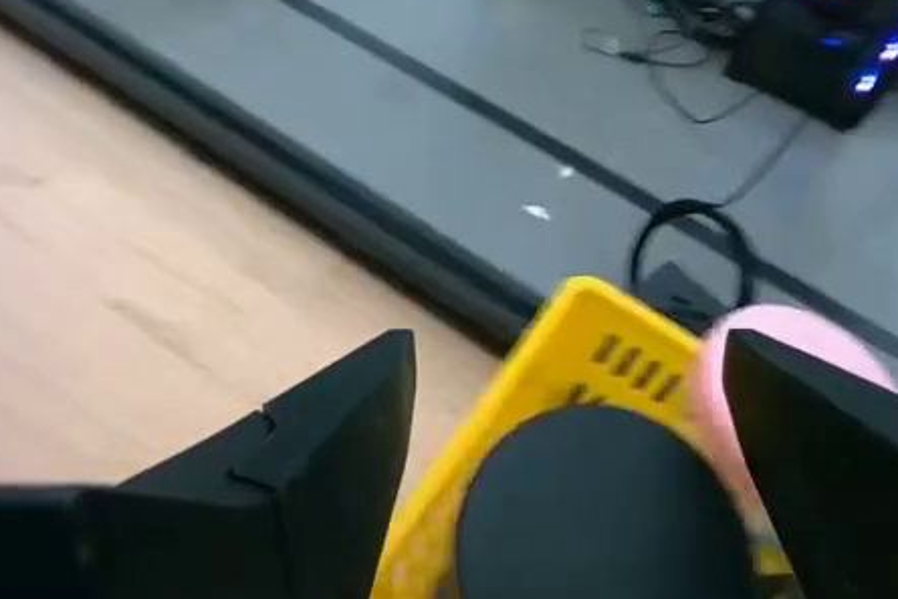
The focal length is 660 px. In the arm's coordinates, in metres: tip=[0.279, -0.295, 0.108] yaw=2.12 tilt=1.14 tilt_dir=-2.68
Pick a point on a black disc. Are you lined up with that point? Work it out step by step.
Black disc: pixel (598, 521)
Going straight down, the gripper lands at: (465, 570)
Offset right in the image ≈ 0.006 m
Offset up in the image ≈ -0.023 m (measured in the arm's xy plane; from this camera angle, the point appears above the landing spot)
Image right, in the arm's axes = (cos(yaw), sin(yaw)) = (cos(2.12), sin(2.12)) = (-0.522, 0.853)
Image up, in the arm's axes = (-sin(yaw), cos(yaw)) = (-0.853, -0.522)
Move = offset right * image right + offset up * image up = 0.006 * (-0.522, 0.853) + (-0.023) * (-0.853, -0.522) = (0.016, 0.017) m
Target = tip + move = (0.279, -0.295) + (0.016, 0.017) = (0.295, -0.278) m
Distance to move = sqrt(0.016^2 + 0.017^2) = 0.023 m
Lined up (within 0.02 m)? 0.023 >= 0.02, so no
